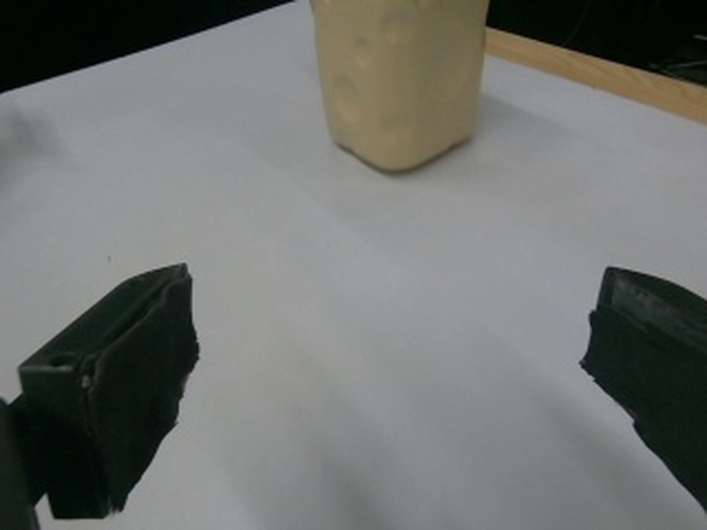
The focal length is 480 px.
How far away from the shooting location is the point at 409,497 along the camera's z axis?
0.558ft

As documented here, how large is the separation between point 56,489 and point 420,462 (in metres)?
0.14

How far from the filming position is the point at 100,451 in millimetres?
62

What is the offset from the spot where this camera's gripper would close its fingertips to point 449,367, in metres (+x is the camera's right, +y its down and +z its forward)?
(0.035, 0.038, 0.094)

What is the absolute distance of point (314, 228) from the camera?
0.28 metres

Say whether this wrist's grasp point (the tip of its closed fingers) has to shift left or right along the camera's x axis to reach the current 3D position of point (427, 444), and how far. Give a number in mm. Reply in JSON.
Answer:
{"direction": "right", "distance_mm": 22}

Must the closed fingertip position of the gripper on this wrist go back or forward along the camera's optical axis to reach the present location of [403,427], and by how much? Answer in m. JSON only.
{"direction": "forward", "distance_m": 0.076}

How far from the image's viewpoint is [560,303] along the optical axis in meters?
0.23

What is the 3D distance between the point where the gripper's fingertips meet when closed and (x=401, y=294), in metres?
0.13

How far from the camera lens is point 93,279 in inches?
10.46

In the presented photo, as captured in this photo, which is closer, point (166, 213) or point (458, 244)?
point (458, 244)

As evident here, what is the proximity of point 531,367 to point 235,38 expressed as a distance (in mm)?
485

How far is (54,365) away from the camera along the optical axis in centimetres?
6.0

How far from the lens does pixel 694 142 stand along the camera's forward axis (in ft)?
1.02

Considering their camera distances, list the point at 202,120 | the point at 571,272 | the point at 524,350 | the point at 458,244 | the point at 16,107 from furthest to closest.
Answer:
the point at 16,107 → the point at 202,120 → the point at 458,244 → the point at 571,272 → the point at 524,350

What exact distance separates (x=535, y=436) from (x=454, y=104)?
0.20 meters

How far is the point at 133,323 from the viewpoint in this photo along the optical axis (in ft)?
0.23

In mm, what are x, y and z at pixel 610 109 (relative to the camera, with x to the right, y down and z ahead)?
(186, -113, 350)

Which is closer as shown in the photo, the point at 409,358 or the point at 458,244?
the point at 409,358

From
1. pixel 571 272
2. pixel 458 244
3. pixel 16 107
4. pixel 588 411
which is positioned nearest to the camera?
pixel 588 411

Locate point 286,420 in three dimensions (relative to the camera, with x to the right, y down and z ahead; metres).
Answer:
(-0.028, 0.063, 0.195)

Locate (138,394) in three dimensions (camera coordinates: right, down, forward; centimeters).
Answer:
(-3.2, 1.9, 7.1)

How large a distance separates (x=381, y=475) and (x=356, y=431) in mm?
20

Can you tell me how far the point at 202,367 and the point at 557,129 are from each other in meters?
0.28

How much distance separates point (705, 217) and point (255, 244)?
0.809ft

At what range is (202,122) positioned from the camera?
0.39m

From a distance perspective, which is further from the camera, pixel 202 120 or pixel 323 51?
pixel 202 120
